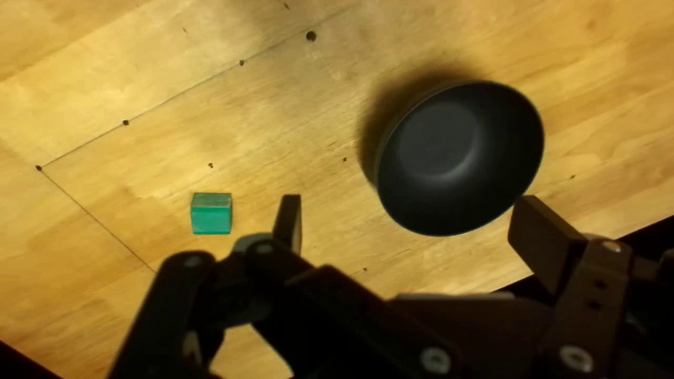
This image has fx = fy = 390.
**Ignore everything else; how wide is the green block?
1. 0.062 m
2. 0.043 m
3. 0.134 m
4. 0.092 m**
2

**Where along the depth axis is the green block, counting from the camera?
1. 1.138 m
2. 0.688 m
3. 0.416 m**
3

